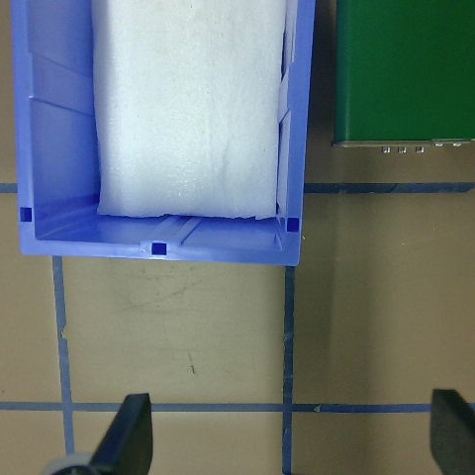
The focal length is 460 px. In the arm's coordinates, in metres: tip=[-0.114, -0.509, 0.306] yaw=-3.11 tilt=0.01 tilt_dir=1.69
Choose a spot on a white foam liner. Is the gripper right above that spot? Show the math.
White foam liner: pixel (189, 109)
Where the gripper would land: (266, 257)
Offset right in the picture ~ -0.068 m
Offset up in the picture ~ 0.143 m
Picture right, in the arm's axes = (cos(yaw), sin(yaw)) = (cos(-3.11), sin(-3.11)) = (-1.000, -0.032)
Picture up, in the arm's axes = (-sin(yaw), cos(yaw)) = (0.032, -1.000)
Move = offset right * picture right + offset up * picture up = -0.068 * (-1.000, -0.032) + 0.143 * (0.032, -1.000) = (0.073, -0.141) m
Target = tip + move = (-0.114, -0.509) + (0.073, -0.141) = (-0.041, -0.650) m
Length of the move = sqrt(0.073**2 + (-0.141)**2) = 0.159 m
Lined up (within 0.02 m)? 0.159 >= 0.02, so no
